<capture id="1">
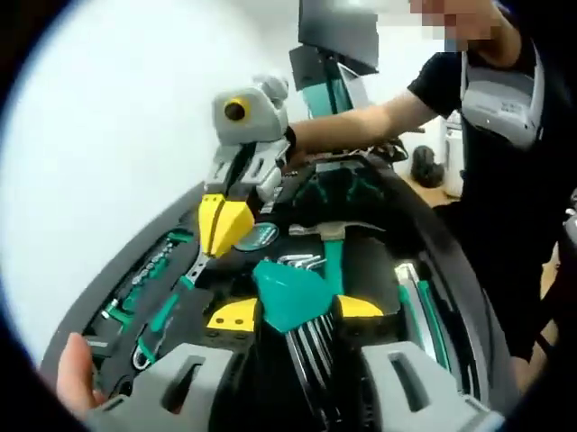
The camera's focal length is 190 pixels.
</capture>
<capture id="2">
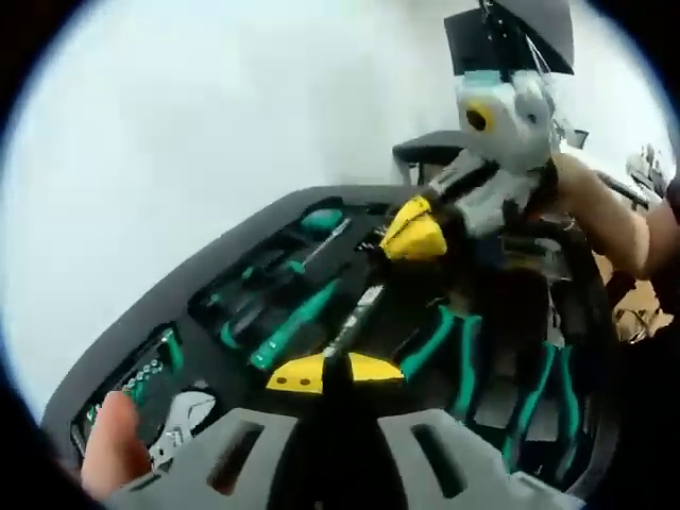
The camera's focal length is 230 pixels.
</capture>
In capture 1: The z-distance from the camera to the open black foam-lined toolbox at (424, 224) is 6.7 in.
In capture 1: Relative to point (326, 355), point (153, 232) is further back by 10.3 in.
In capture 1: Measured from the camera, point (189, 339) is 4.1 in away.
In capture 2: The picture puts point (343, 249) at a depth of 9.7 in.
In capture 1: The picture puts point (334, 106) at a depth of 36.4 in.
